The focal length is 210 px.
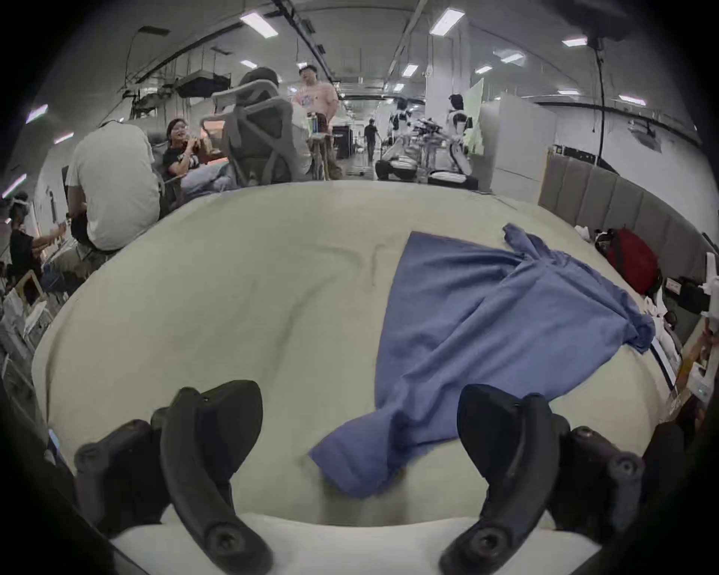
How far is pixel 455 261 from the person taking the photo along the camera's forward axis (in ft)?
1.059

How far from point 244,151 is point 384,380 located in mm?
1201

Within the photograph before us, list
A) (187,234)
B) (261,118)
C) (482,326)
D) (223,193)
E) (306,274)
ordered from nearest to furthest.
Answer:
(482,326)
(306,274)
(187,234)
(261,118)
(223,193)

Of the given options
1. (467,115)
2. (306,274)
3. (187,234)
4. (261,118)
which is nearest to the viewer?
(306,274)

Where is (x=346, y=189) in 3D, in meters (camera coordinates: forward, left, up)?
(0.747, 0.050, 0.371)

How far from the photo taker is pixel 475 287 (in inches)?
10.77

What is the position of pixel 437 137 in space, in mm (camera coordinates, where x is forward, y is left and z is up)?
(2426, -1109, 2162)

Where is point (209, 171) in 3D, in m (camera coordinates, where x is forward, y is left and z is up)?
(1.130, 1.075, 0.839)

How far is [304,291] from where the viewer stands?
0.267 meters

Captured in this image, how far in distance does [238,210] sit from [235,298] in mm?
480

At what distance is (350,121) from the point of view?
542.3cm

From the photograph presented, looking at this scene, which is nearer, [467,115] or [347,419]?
[347,419]

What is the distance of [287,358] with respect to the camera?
188 mm

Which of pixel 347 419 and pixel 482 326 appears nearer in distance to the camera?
pixel 347 419

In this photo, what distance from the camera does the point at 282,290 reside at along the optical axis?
26.9 cm

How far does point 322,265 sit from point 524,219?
2.531ft

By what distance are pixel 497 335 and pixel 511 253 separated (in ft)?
0.750

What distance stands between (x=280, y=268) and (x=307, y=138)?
1008 mm

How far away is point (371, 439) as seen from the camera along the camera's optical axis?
0.126m

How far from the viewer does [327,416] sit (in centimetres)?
14.6

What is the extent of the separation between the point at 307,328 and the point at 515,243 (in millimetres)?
463

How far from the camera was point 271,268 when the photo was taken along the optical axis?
0.310m

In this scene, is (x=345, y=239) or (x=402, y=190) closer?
(x=345, y=239)
